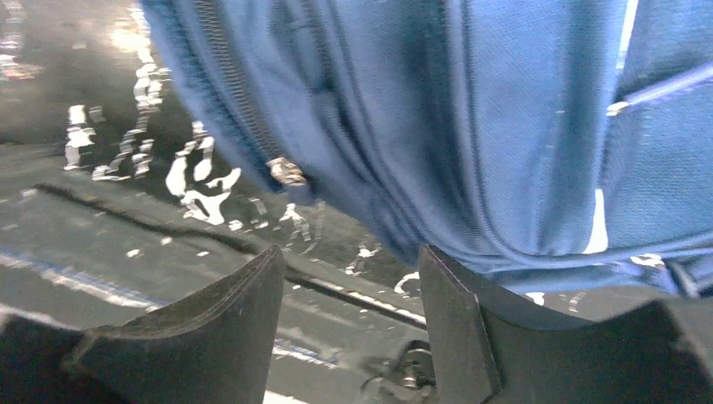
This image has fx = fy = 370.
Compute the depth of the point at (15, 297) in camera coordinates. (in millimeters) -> 288 mm.
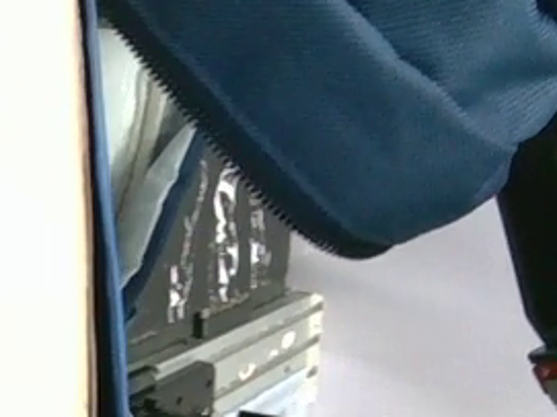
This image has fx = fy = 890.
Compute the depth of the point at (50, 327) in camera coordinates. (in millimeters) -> 72 mm.
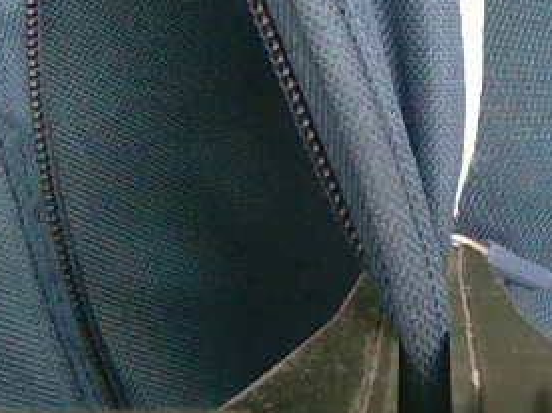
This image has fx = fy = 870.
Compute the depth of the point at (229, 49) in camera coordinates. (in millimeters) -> 173 mm.
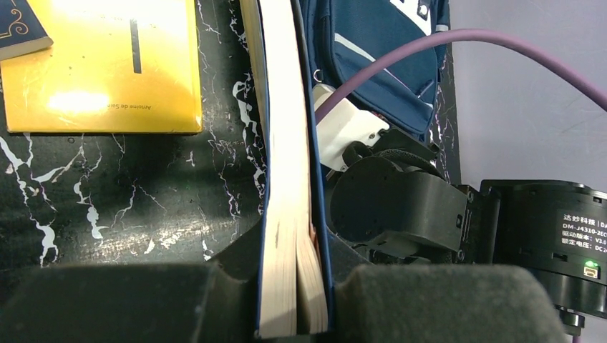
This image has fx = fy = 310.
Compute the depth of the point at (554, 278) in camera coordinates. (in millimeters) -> 163 mm.
